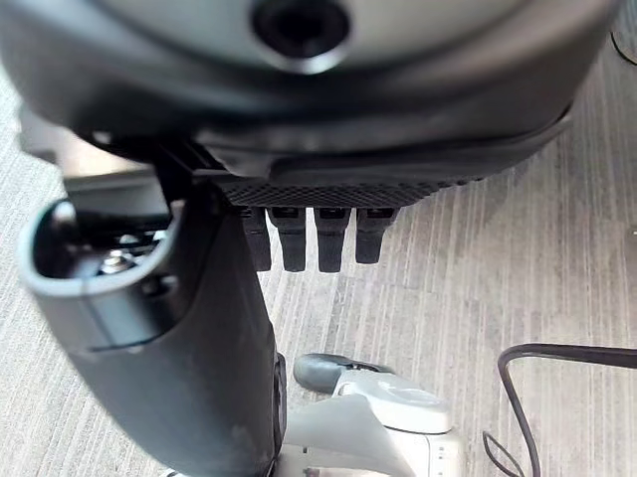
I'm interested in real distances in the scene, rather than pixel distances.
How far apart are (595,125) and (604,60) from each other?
0.696 feet

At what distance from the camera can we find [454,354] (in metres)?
0.599

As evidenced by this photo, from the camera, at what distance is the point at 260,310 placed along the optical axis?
98 millimetres

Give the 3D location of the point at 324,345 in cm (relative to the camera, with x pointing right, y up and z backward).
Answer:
(1.7, -19.8, -62.1)

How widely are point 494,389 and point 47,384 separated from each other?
3.021ft

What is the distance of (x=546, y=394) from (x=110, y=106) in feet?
2.537

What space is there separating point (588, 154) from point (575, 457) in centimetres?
64.4

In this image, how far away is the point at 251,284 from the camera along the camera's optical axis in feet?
0.252

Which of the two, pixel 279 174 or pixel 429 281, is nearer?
pixel 279 174

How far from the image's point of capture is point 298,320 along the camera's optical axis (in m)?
0.640

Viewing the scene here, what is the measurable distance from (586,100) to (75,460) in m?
1.392

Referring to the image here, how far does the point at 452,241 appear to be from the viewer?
25.88 inches

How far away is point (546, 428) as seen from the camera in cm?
56.3

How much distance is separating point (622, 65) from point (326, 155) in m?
1.140

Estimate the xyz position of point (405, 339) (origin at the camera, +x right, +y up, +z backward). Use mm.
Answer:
(182, -183, -612)

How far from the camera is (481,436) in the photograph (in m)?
0.564

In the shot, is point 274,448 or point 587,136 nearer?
point 274,448

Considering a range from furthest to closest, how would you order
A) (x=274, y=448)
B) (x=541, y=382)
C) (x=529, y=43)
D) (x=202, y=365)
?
1. (x=541, y=382)
2. (x=274, y=448)
3. (x=202, y=365)
4. (x=529, y=43)

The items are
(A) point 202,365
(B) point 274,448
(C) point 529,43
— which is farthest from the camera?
(B) point 274,448

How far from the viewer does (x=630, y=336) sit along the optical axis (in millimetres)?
586

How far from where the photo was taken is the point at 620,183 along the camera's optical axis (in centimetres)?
66.4

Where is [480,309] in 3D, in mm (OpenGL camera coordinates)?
(337, -122, -617)
